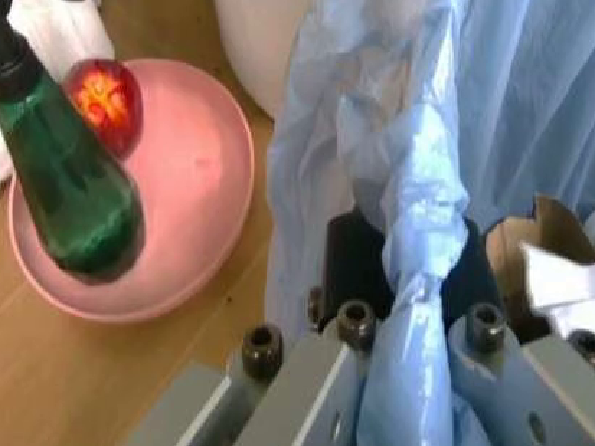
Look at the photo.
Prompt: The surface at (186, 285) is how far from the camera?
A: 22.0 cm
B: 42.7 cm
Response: B

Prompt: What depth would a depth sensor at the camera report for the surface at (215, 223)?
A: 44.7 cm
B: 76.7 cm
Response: A

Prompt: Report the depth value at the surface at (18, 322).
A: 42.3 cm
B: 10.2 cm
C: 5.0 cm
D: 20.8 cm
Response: A

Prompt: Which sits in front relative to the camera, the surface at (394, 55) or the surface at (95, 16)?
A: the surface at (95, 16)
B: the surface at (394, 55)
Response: B

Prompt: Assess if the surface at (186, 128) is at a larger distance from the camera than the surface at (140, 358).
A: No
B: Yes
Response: B

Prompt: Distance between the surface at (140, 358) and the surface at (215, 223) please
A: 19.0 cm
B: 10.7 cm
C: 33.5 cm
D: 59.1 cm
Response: B

